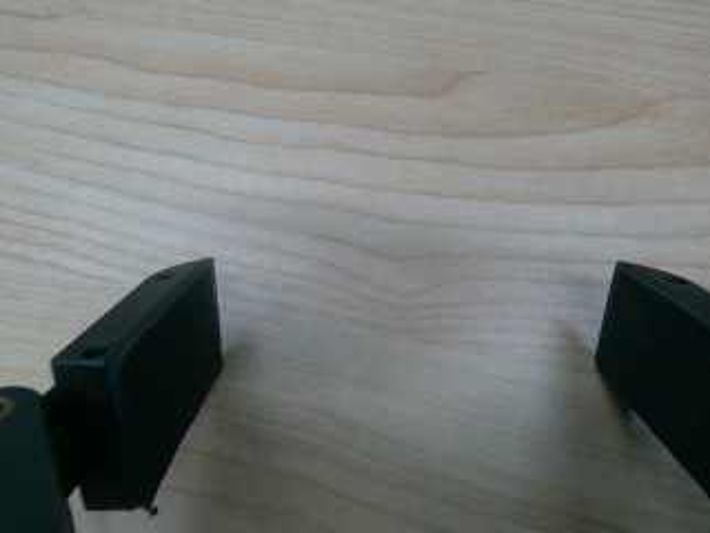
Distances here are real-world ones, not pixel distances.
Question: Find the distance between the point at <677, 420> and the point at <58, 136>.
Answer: Just about 15.4 cm.

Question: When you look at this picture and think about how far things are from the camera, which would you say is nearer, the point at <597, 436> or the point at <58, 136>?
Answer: The point at <597, 436> is in front.

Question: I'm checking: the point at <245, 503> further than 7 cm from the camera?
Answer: Yep

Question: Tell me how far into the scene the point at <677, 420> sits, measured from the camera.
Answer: Estimated at 7.1 cm.

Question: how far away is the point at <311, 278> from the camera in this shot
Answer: Looks like 11.1 cm.

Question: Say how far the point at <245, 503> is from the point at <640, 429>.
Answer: About 7.9 cm apart.

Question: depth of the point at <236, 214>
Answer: It's roughly 11.9 cm from the lens.

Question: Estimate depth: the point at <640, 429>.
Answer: Somewhere near 9.5 cm.

